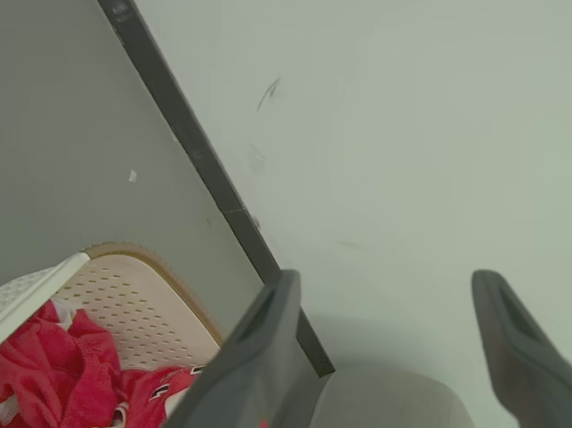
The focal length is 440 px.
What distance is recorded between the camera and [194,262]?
0.675m

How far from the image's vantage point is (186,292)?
44.2 cm

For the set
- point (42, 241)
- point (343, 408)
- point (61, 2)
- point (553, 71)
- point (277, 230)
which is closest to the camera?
point (553, 71)

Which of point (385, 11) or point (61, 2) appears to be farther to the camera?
point (61, 2)

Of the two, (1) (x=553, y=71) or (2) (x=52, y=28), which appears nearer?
(1) (x=553, y=71)

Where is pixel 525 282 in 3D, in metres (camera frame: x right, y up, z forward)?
(0.355, -0.105, 0.590)

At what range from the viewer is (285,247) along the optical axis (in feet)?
2.442

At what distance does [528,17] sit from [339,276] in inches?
18.83

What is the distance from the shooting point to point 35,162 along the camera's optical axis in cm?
51.0

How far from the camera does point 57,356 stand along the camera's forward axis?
1.369ft

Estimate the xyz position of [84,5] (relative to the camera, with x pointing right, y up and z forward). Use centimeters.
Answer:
(-24.0, 25.4, 59.3)

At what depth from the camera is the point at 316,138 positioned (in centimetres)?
60.9

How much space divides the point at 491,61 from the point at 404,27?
0.353 feet

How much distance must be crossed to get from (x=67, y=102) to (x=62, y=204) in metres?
0.118

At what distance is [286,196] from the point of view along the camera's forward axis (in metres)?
0.685

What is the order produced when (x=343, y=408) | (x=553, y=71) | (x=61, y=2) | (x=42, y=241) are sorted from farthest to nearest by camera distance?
(x=343, y=408), (x=61, y=2), (x=42, y=241), (x=553, y=71)

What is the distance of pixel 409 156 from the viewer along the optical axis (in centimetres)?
56.4

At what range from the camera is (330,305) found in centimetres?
78.2

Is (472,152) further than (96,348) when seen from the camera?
Yes

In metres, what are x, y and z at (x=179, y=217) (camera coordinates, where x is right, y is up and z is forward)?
(-0.145, -0.005, 0.667)

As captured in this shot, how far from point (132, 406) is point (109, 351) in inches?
2.33

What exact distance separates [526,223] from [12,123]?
60.2cm

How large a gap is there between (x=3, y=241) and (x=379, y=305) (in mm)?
512
